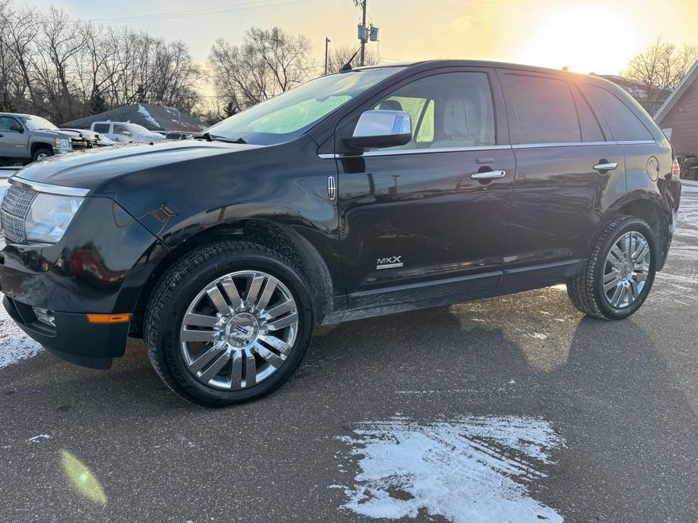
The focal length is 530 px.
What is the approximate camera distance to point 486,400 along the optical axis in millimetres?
2889

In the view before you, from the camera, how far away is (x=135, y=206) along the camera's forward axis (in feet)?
7.77

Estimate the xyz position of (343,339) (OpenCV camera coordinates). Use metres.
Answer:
(-0.04, 0.54, 3.69)

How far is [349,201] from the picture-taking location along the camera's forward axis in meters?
2.87

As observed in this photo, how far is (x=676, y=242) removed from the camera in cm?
782

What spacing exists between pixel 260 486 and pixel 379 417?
769mm

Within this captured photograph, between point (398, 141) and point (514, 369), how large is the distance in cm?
157

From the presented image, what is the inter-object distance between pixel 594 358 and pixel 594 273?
0.79m

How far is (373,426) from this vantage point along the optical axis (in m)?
2.59

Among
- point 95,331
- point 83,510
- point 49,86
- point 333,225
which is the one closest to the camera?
point 83,510

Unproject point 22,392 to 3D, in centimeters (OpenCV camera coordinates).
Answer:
(-171, 68, 273)

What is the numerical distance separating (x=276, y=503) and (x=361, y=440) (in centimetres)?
56

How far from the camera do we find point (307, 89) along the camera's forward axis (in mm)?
3741

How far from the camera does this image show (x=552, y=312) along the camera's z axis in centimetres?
448

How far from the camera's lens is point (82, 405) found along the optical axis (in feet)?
8.68

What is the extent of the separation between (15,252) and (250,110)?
195 centimetres

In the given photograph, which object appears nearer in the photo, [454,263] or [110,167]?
[110,167]

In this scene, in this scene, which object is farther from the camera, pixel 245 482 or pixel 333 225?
pixel 333 225

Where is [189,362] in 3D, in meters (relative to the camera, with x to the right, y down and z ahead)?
(-0.78, 0.49, 2.57)

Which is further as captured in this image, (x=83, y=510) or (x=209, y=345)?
(x=209, y=345)

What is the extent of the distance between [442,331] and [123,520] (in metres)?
2.54

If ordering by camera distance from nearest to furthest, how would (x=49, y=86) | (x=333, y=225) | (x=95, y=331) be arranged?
(x=95, y=331) → (x=333, y=225) → (x=49, y=86)

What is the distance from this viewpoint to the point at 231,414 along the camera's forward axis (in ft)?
8.70
